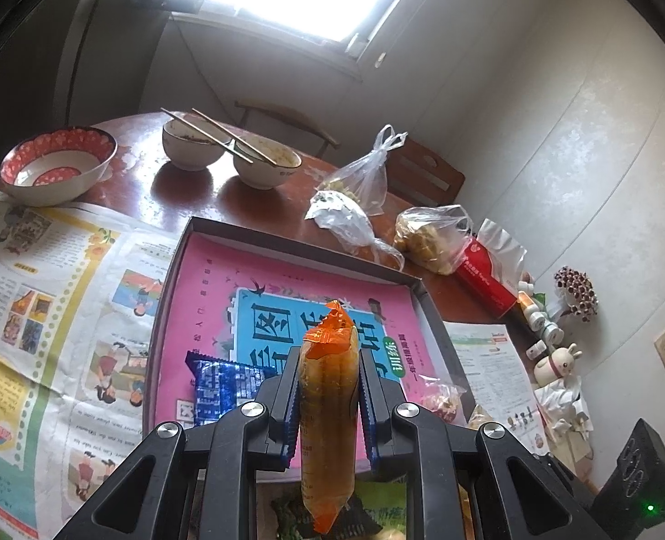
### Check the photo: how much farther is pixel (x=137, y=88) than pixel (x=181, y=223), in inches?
18.5 inches.

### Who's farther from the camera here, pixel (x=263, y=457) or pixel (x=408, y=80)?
Pixel (x=408, y=80).

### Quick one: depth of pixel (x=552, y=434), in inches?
13.4 inches.

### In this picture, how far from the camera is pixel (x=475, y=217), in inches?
45.6 inches.

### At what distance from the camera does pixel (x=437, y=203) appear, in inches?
51.2 inches.

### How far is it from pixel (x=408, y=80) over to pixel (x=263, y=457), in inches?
56.4 inches.

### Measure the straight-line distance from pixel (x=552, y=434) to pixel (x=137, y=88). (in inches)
65.6 inches.

